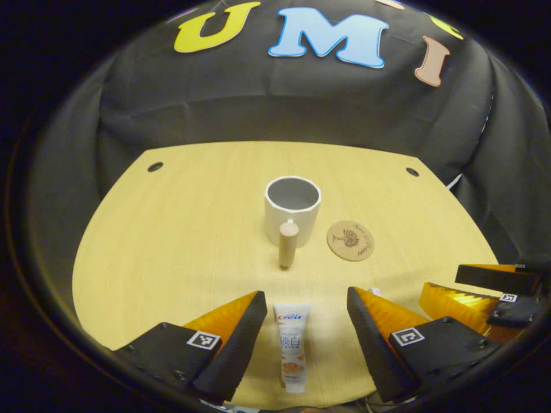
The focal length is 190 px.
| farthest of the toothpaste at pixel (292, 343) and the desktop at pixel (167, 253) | the desktop |
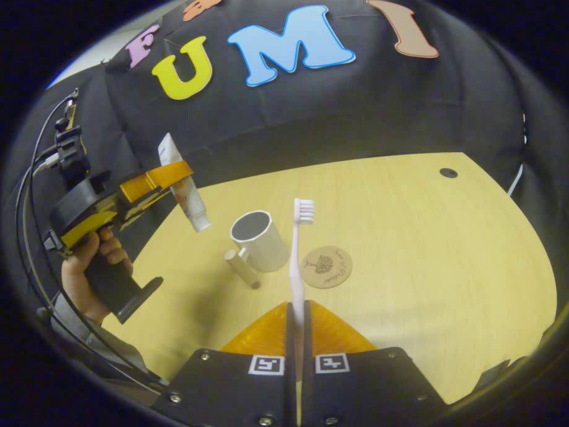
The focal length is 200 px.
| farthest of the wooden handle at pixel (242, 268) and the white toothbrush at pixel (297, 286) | the wooden handle |
